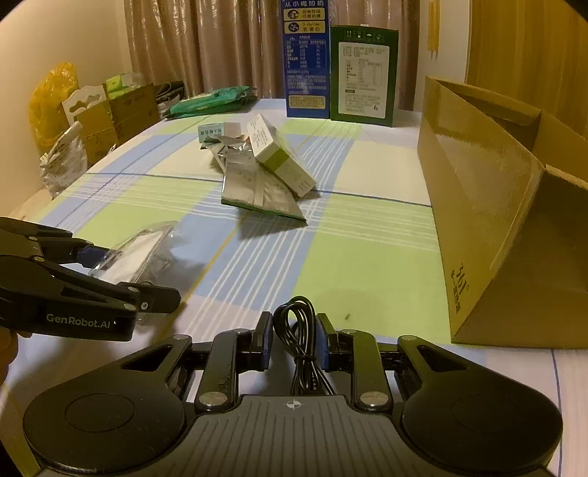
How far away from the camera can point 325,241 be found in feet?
0.79

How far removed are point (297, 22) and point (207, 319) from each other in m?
0.52

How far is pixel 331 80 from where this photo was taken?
17.45 inches

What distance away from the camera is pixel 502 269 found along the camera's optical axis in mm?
109

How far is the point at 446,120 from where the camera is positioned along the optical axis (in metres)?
0.21

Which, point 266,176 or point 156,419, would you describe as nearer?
point 156,419

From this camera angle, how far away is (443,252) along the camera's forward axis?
0.21 metres

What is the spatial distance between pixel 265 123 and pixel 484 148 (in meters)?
0.24

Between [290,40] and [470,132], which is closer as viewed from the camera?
[470,132]

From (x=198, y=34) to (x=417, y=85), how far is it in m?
1.27

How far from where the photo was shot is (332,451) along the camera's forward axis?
0.04 m

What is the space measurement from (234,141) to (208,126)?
0.265ft

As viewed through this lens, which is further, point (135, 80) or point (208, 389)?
point (135, 80)

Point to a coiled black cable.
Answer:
[295,323]

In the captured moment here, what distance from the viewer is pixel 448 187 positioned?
0.21 meters

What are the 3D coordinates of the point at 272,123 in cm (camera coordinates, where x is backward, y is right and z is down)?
(-50.1, -4.0, -25.9)

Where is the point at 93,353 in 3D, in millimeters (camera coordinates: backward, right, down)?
(-159, -152, 75)

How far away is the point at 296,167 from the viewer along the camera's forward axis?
270mm
